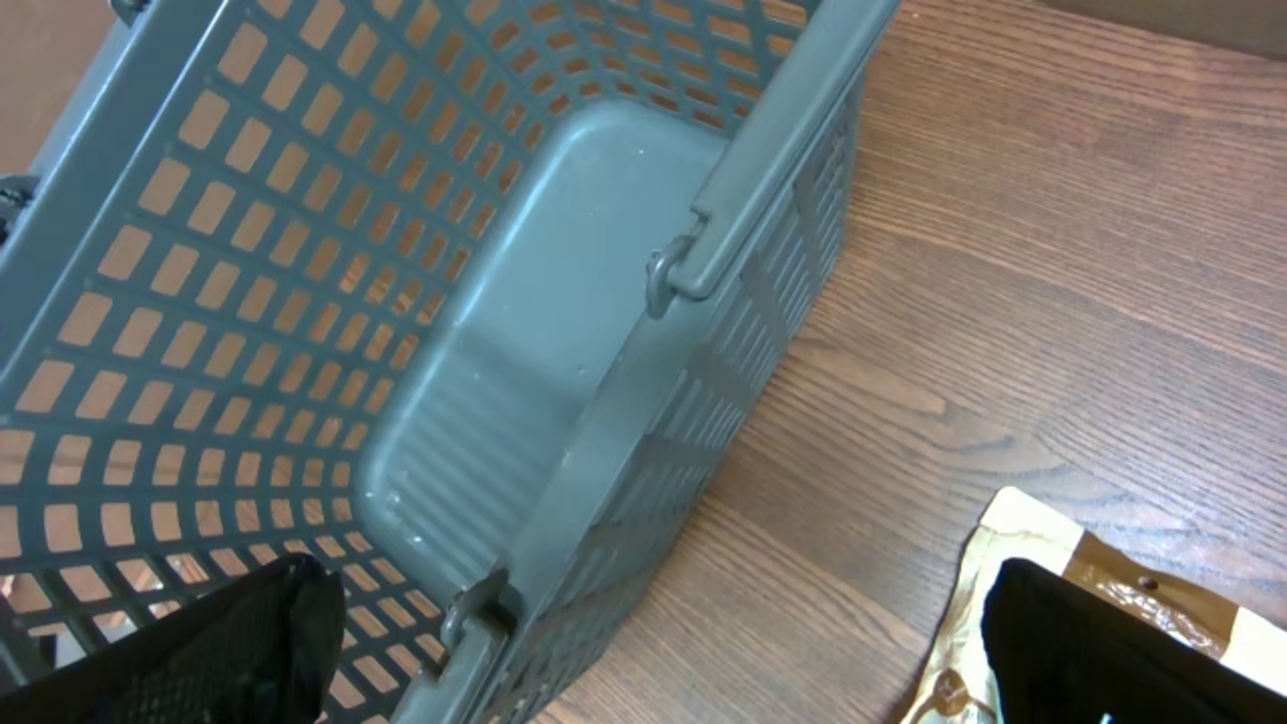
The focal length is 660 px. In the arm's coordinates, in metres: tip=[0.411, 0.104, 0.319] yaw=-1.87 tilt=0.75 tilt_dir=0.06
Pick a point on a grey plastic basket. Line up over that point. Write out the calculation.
Grey plastic basket: at (417, 254)
Spot straight below the gripper: (812, 541)
Error right in the image ~ -0.242 m
Error up in the image ~ 0.184 m
Image right, in the arm's axes = (cos(yaw), sin(yaw)) = (cos(-1.87), sin(-1.87)) = (-0.295, -0.956)
Image up, in the arm's axes = (-sin(yaw), cos(yaw)) = (0.956, -0.295)
Move = error right * image right + error up * image up = -0.242 * (-0.295, -0.956) + 0.184 * (0.956, -0.295) = (0.247, 0.177) m
Target = tip + move = (0.411, 0.104) + (0.247, 0.177) = (0.658, 0.281) m
Length of the move = sqrt(0.247**2 + 0.177**2) = 0.304 m
Lined up before the move (within 0.02 m)? 0.304 >= 0.02, so no
